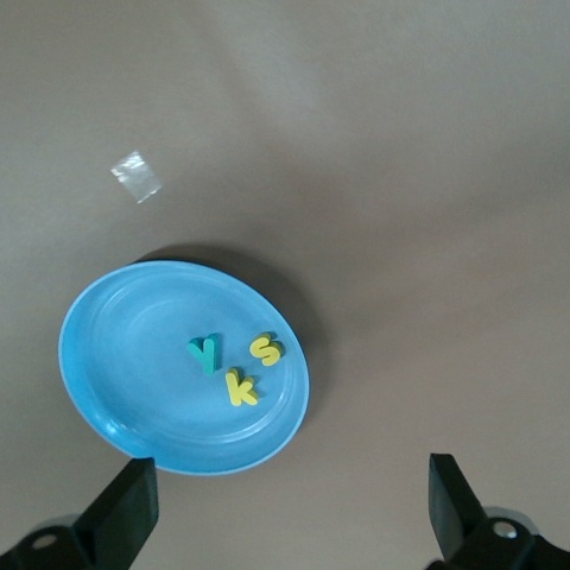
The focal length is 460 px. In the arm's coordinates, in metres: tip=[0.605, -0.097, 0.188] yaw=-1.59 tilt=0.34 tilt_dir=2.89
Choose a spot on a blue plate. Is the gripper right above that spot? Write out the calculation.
Blue plate: at (137, 385)
Spot straight below the gripper: (330, 268)
Offset right in the image ≈ -0.164 m
Offset up in the image ≈ -0.104 m
Image right, in the arm's axes = (cos(yaw), sin(yaw)) = (cos(-1.59), sin(-1.59)) = (-0.019, -1.000)
Image up, in the arm's axes = (-sin(yaw), cos(yaw)) = (1.000, -0.019)
Move = offset right * image right + offset up * image up = -0.164 * (-0.019, -1.000) + (-0.104) * (1.000, -0.019) = (-0.101, 0.166) m
Goal = tip + move = (0.605, -0.097) + (-0.101, 0.166) = (0.504, 0.069) m
Length of the move = sqrt((-0.101)^2 + 0.166^2) = 0.194 m
Lined up (within 0.02 m)? 0.194 >= 0.02, so no
